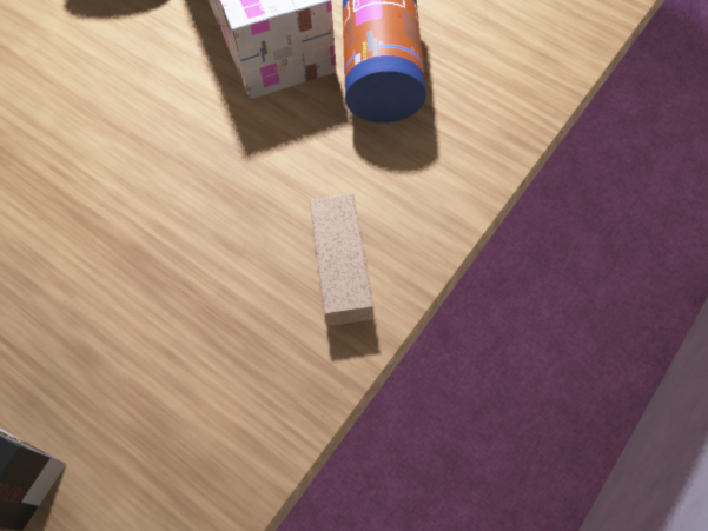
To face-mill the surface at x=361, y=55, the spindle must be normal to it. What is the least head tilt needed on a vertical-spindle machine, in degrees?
36°

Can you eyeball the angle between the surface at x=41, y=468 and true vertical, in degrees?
0°

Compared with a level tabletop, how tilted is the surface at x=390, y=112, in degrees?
90°

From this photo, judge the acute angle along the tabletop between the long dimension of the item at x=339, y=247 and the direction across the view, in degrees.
82°

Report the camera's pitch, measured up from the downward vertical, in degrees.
25°

